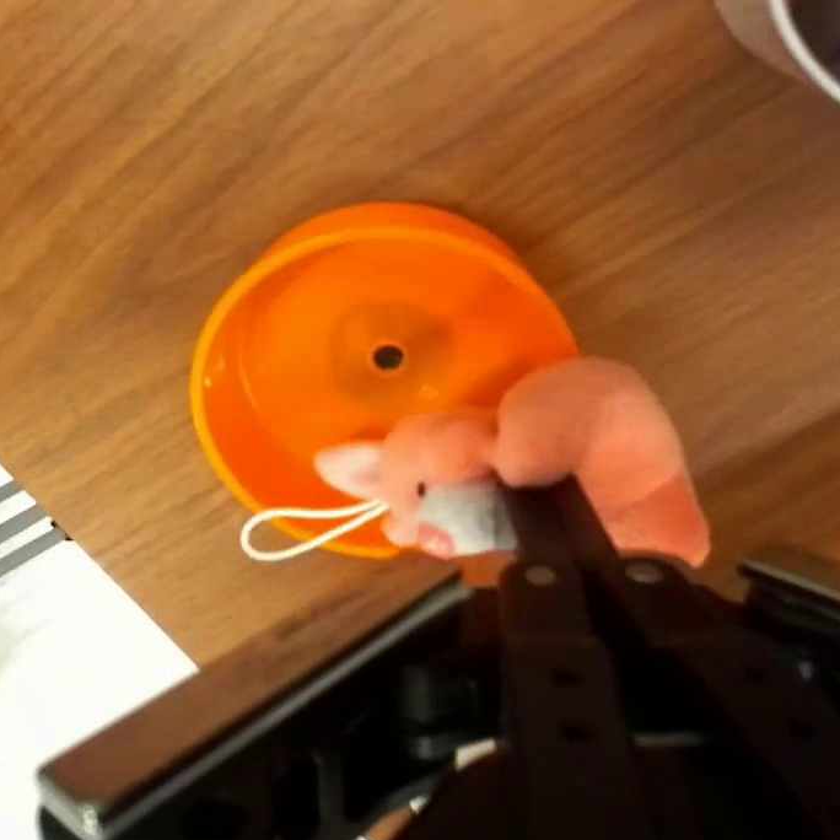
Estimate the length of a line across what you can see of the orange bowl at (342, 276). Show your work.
Actual size ~ 8.4 cm
Opposite edges: (199, 440), (509, 248)
Apparent size = sqrt((509 - 199)**2 + (440 - 248)**2) = 365 px
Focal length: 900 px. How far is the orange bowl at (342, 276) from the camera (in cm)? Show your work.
Distance from the camera = focal length * actual size / apparent size = 900 * 8.4 / 365 = 20.7 cm
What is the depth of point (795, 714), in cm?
8.9
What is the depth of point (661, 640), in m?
0.107
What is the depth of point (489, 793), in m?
0.085
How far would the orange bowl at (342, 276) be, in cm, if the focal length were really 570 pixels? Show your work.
Distance from the camera = focal length * actual size / apparent size = 570 * 8.4 / 365 = 13.1 cm
